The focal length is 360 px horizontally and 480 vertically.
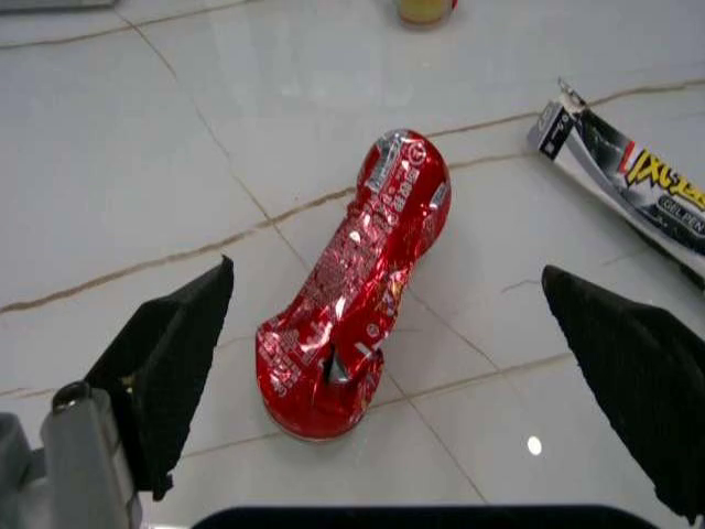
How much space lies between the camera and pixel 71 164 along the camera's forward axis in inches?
11.05

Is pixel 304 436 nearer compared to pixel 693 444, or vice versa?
pixel 693 444

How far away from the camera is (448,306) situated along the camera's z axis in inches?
7.75

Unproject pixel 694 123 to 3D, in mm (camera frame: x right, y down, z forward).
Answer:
(249, -76, 251)

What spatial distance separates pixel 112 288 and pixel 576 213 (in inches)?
11.57

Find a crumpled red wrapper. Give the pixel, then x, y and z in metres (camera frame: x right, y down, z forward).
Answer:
(353, 282), at (0.002, 0.006, 0.163)

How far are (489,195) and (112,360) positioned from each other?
8.65 inches

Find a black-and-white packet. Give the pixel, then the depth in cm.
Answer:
(628, 176), 20.7 cm

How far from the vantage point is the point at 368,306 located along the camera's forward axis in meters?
0.159

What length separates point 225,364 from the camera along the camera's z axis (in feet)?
0.623

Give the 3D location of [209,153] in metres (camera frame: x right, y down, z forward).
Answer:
(-0.108, -0.065, 0.274)

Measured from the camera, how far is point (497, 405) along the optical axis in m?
0.170

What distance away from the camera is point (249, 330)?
0.199 metres

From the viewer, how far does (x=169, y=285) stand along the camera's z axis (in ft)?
0.715

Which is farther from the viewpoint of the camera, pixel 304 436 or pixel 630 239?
pixel 630 239

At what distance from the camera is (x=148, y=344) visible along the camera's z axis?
7.8 cm

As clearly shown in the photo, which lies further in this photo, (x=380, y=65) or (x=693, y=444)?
(x=380, y=65)

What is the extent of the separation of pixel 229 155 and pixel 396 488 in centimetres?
21.1

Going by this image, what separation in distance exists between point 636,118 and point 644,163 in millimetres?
78
